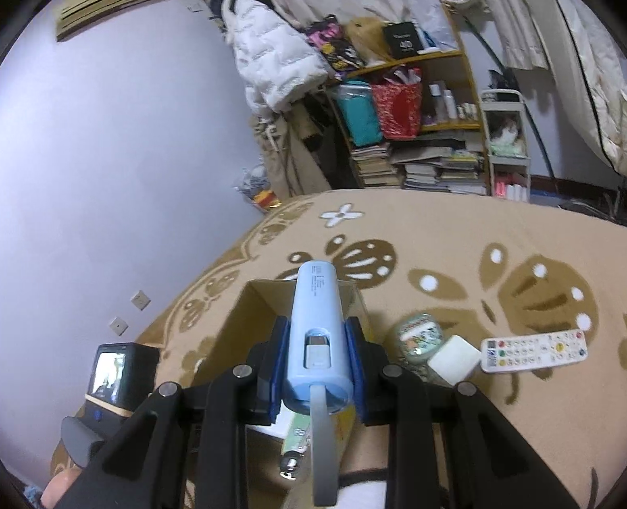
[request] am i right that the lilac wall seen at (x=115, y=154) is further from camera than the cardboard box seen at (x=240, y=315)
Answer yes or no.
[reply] Yes.
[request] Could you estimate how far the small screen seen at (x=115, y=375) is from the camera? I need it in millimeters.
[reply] 120
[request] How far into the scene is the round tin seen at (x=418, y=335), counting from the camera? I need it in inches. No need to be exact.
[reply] 10
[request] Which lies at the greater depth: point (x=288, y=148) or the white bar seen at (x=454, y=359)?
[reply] point (x=288, y=148)
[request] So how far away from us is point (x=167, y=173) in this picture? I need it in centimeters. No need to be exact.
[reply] 110
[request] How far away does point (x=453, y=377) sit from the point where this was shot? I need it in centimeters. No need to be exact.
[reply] 20
